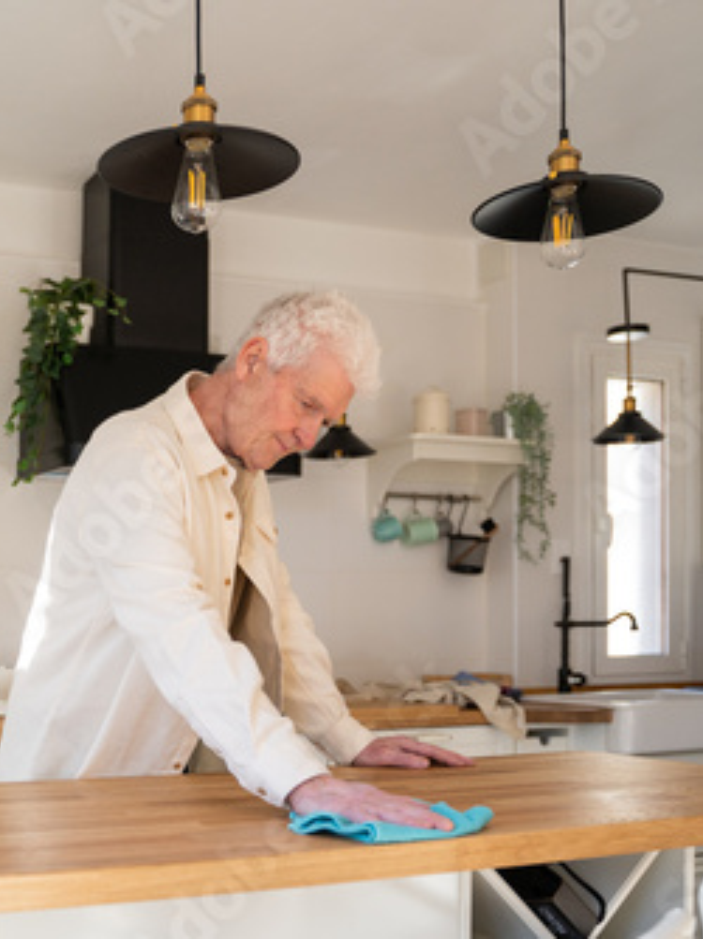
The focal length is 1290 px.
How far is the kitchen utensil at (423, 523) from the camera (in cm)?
468.0
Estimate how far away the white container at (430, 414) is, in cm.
461.3
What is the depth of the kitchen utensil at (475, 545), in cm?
477.0
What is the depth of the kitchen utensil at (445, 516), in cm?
482.0
